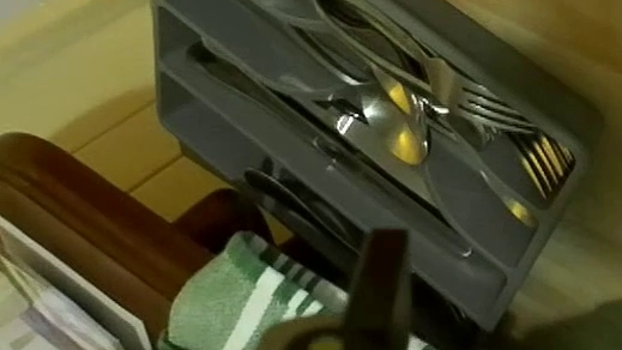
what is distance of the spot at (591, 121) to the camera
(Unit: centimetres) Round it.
45 centimetres

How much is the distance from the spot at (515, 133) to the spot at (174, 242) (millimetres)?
258 millimetres

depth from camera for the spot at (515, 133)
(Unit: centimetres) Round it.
47 centimetres

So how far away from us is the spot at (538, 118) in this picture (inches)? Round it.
17 inches

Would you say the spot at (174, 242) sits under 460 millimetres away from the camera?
no

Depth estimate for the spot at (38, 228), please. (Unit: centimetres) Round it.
70 centimetres

